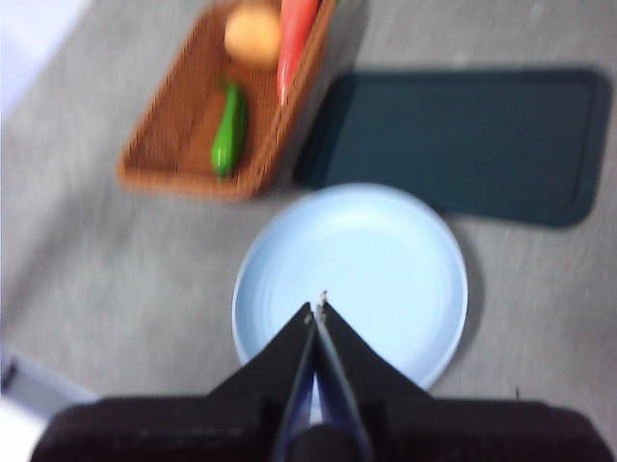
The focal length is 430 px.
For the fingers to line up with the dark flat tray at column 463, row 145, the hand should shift 13 cm right.
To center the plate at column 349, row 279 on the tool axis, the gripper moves 3 cm right and 11 cm down.
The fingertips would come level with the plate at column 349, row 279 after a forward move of 24 cm.
